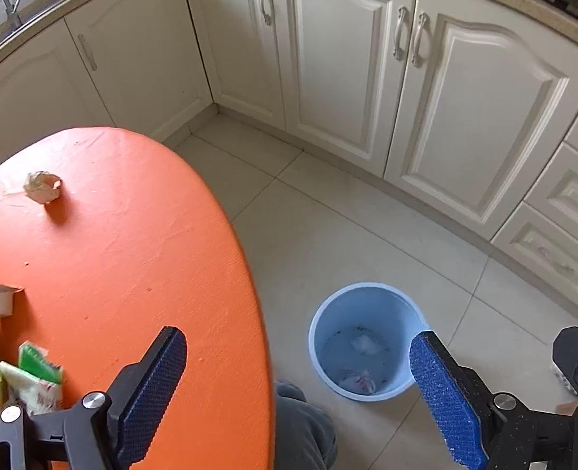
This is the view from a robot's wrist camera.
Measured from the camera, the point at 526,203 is 703 mm away.
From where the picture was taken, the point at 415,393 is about 768 mm away.
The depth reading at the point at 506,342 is 807 mm.
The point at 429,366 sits 97 mm from the camera.
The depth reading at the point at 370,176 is 1107 mm.
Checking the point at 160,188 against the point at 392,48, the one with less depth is the point at 160,188.
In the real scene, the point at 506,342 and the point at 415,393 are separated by 344 mm, point to point.
